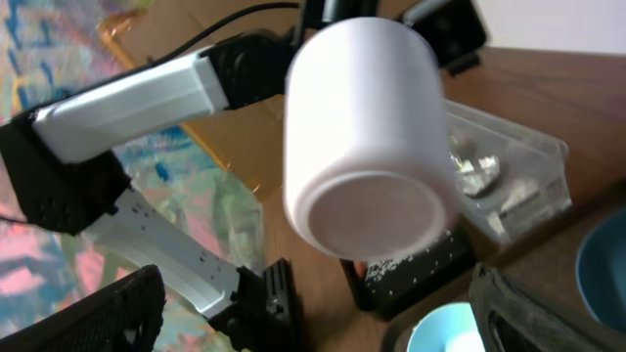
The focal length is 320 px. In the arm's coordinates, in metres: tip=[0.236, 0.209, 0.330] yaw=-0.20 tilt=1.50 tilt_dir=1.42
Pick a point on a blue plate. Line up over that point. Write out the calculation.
Blue plate: pixel (601, 260)
Where the gripper would land: below the image
Error right in the image: about 0.150 m
Error up in the image: about 0.176 m
Image right, in the arm's axes = (cos(yaw), sin(yaw)) = (cos(-0.20), sin(-0.20)) = (0.980, -0.199)
Image up, in the arm's axes = (-sin(yaw), cos(yaw)) = (0.199, 0.980)
Move = error right * image right + error up * image up = 0.150 * (0.980, -0.199) + 0.176 * (0.199, 0.980) = (0.182, 0.143) m
New position = tip + move = (0.236, 0.209) + (0.182, 0.143) = (0.418, 0.352) m
Distance to move = sqrt(0.182^2 + 0.143^2) = 0.231 m
Already lined up (within 0.02 m)? 0.231 >= 0.02, so no
